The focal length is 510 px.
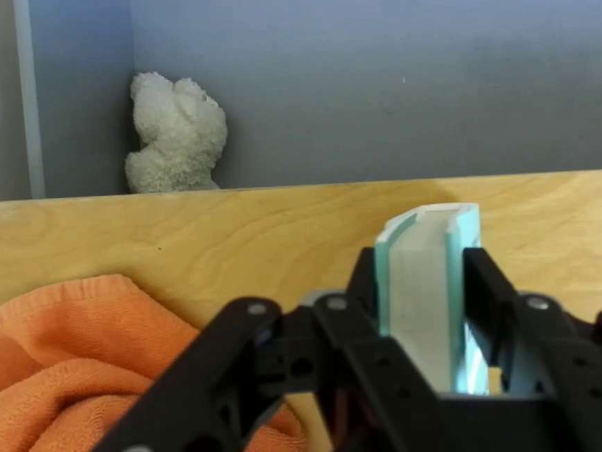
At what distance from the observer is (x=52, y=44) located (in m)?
0.431

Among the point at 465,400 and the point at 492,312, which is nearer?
the point at 465,400

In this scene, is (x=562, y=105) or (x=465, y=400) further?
(x=562, y=105)

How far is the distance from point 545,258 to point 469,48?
0.287m

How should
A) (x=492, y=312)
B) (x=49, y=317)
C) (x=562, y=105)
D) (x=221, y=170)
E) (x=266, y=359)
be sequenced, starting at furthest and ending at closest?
(x=221, y=170) → (x=562, y=105) → (x=49, y=317) → (x=492, y=312) → (x=266, y=359)

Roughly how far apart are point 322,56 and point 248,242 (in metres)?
0.283

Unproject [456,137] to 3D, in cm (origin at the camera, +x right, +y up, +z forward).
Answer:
(15.5, 8.8, 50.0)

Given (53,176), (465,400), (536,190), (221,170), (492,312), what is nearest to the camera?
(465,400)

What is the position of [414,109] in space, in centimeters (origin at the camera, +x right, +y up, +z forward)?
(11.3, 11.6, 50.7)

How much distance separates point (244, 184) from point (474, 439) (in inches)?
18.91

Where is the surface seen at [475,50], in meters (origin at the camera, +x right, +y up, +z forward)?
(0.169, 0.170, 0.489)

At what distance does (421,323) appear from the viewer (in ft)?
0.543

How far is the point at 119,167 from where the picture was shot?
0.522 meters

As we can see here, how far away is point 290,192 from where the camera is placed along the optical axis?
11.89 inches

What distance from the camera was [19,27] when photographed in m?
0.409

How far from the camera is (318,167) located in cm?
53.2

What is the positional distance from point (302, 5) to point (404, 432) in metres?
0.510

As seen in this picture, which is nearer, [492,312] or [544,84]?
[492,312]

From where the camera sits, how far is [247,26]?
1.742 ft

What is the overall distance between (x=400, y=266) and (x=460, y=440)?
9.9 cm

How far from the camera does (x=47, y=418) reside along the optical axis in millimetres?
282

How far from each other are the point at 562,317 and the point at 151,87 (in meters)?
0.463

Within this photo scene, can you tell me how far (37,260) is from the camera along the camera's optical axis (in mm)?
338
